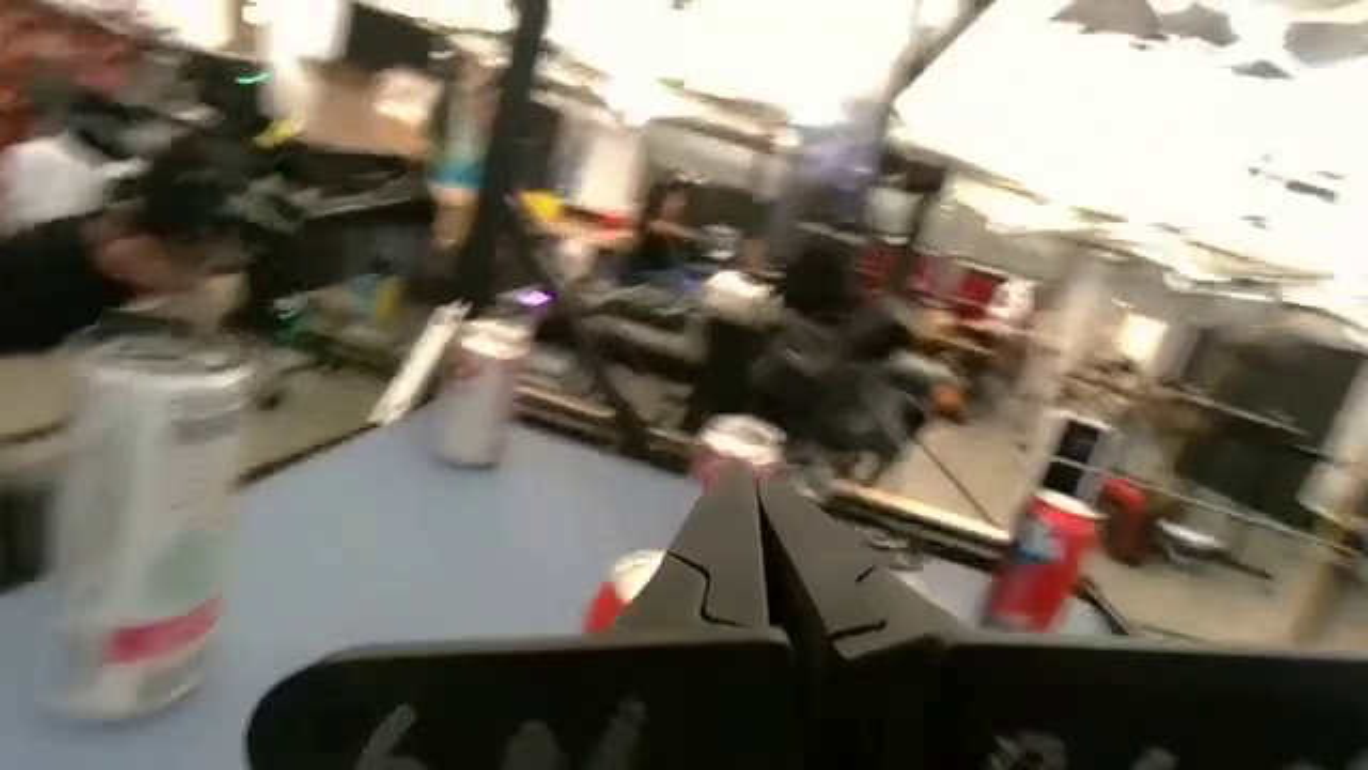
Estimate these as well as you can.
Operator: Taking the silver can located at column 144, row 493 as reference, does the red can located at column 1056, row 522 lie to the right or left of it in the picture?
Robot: Right
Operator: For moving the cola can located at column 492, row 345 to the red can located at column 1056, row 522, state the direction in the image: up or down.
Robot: Down
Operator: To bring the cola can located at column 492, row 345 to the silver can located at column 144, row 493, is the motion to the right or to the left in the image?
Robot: Left
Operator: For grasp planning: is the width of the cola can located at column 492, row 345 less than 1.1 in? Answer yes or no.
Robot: No
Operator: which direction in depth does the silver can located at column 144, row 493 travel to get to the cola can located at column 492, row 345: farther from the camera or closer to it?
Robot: Farther
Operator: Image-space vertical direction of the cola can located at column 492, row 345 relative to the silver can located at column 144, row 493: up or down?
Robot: Up
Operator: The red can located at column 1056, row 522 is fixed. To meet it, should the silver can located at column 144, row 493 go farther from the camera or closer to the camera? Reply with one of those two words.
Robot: Farther
